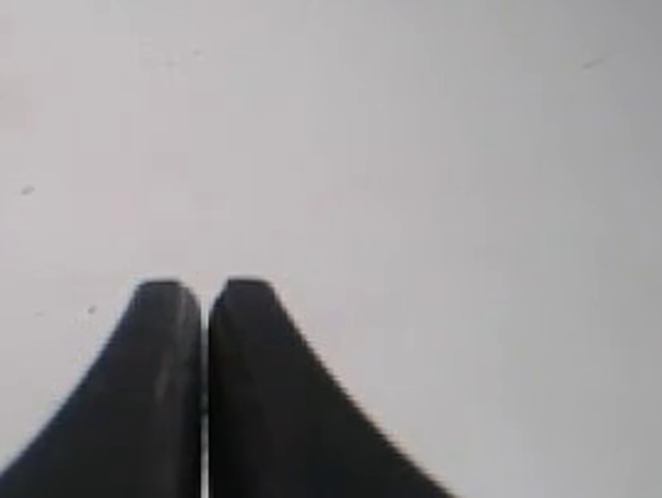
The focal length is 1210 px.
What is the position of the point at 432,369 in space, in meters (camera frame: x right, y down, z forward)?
(0.030, 0.035, 0.376)

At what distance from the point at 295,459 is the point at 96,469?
14mm

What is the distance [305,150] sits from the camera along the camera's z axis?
0.46m

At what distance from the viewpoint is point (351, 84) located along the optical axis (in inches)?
19.57

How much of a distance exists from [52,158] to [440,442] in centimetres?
18.4

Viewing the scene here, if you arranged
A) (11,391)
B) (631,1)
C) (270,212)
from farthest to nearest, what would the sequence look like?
(631,1) > (270,212) > (11,391)

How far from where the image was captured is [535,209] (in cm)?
44.0

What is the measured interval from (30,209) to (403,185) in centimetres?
13.5

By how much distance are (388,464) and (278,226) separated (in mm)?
336

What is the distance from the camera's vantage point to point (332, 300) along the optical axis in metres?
0.40

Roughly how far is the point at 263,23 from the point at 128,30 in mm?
60

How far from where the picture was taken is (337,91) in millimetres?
491

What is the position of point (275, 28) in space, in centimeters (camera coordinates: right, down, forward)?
(-2.4, -9.7, 52.9)

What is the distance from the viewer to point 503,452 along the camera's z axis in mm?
354

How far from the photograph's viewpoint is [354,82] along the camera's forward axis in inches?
19.57

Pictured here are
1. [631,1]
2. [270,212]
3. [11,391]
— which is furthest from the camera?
[631,1]

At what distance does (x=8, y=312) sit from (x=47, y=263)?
0.03 meters

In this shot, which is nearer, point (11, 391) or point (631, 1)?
point (11, 391)

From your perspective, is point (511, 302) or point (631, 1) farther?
point (631, 1)

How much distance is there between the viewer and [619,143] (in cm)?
47.3

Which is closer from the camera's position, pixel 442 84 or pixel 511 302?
pixel 511 302

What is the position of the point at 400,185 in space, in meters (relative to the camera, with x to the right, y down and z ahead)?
(0.025, -0.023, 0.445)

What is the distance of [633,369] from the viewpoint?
1.257ft
